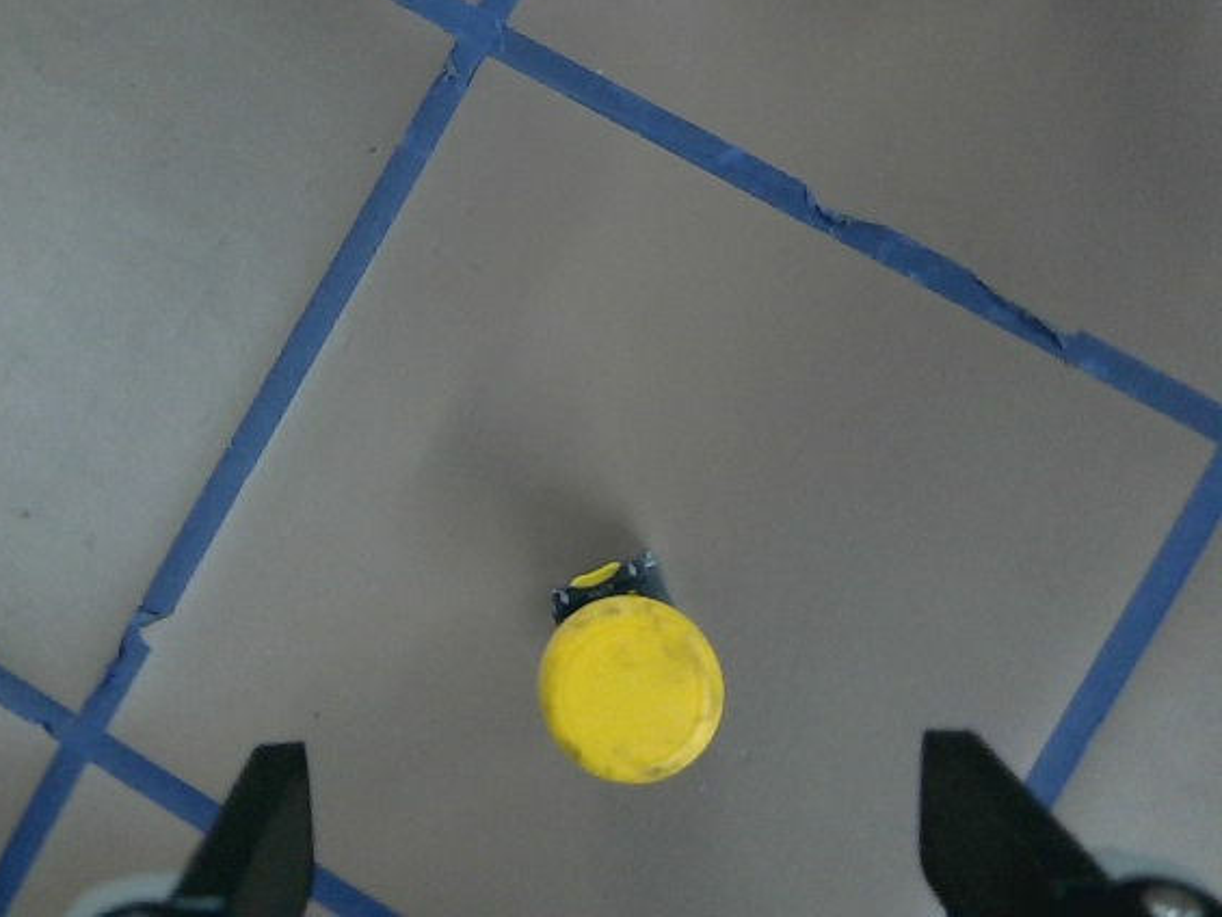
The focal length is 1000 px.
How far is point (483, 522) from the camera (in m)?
0.288
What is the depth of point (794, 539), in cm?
27.9
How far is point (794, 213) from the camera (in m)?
0.281
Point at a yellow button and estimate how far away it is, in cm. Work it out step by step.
Position in the image: (628, 669)
Edges: (566, 624), (697, 755)
Size in the image = √((697 - 566)² + (755 - 624)²) = 185 px
Real size ≈ 4.0 cm
Distance from the camera = focal length × real size / size in the image = 1000 × 4.0 / 185 = 21.6 cm
